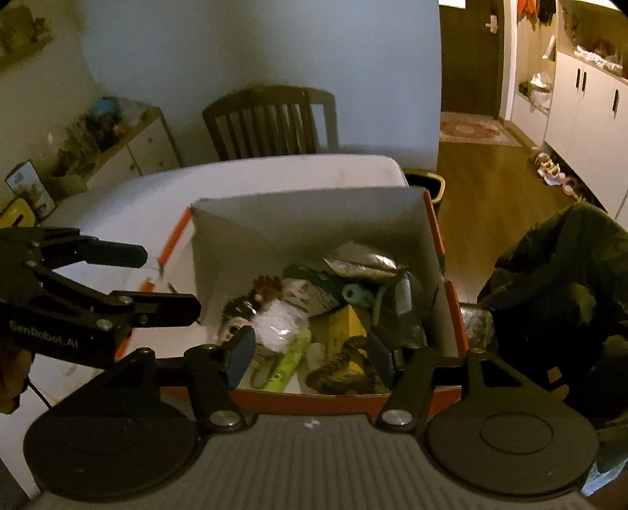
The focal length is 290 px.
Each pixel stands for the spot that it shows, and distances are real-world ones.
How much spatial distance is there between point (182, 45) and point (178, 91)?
0.738ft

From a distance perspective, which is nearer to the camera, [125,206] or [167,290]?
[167,290]

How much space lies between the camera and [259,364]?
11.18 inches

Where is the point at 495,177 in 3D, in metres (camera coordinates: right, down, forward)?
(1.222, -0.557, 1.619)

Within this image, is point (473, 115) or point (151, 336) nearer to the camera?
point (151, 336)

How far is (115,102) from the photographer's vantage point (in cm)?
102.5

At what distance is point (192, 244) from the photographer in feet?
1.072

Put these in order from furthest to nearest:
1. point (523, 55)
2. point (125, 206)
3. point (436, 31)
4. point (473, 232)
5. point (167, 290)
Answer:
point (523, 55) → point (473, 232) → point (436, 31) → point (125, 206) → point (167, 290)

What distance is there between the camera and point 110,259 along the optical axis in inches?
7.19

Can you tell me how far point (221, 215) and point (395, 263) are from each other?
0.662ft

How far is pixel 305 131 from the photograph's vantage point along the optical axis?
1056mm

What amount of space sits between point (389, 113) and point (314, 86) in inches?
12.90

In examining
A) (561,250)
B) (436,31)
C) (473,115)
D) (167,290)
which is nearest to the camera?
(167,290)

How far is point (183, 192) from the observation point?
1.831 feet

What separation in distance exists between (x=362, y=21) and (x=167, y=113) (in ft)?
3.113

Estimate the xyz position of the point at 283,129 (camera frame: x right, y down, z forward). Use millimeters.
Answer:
(-111, -537, 1107)

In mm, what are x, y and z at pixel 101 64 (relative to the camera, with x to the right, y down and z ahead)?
(-1015, -952, 895)

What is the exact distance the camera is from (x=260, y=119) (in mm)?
1076

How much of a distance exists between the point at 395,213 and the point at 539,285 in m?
0.384

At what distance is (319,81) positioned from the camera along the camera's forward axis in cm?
100.6

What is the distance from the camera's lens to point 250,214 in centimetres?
32.6

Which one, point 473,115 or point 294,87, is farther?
point 473,115

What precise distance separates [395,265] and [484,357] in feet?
0.676
